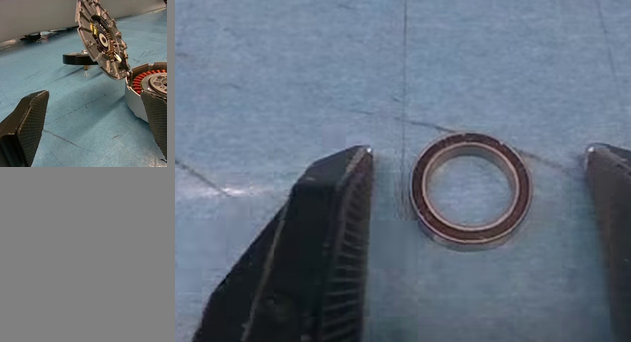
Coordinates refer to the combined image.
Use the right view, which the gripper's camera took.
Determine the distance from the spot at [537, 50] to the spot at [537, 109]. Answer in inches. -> 0.6 inches or so.
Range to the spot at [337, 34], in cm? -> 12.7 centimeters from the camera.
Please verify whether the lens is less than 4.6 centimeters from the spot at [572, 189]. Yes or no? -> No
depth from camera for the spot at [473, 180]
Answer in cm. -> Estimated at 11.0 centimeters.
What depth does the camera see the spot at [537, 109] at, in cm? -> The camera is 11.7 centimeters from the spot at [537, 109].
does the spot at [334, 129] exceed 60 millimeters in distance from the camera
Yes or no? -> Yes
